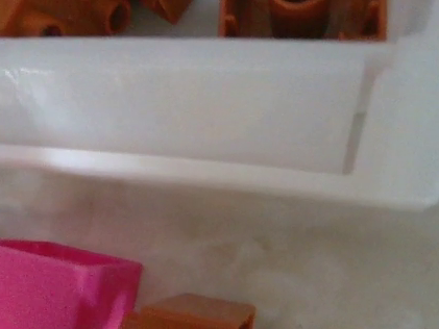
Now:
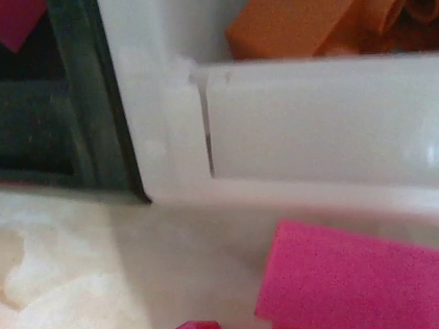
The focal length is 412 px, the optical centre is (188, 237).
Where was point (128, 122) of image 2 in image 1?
out of view
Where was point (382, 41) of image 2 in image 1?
[99, 4]
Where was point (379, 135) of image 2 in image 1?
[23, 105]
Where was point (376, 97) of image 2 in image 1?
[7, 74]
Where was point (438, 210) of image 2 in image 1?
[90, 166]
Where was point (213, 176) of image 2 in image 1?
out of view
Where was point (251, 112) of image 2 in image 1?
out of view
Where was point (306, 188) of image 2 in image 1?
out of view
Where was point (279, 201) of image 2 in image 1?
out of view
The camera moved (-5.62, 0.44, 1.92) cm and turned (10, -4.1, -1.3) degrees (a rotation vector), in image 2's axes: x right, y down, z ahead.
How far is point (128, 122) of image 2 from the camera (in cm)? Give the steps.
Same point in image 1: out of view, so can't triangulate
Depth by eye ≈ 7.8 cm
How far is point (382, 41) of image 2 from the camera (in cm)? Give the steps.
Same point in image 1: (99, 4)
Lens distortion: small
Corrected for the turn = (99, 4) rotated by (-10, 4.1, 1.3) degrees = (139, 92)
Disparity in x = 139 - 382 = -243 px
Pixels from centre = 139 - 188 = -49 px
Depth = (focal length · move right - pixels from centre · move ahead) / disparity = (412 · (-5.62) - (-49) · 1.92) / (-243) = (-2315.44 - (-94.08)) / (-243) = -2221.36 / (-243) = 9.1 cm
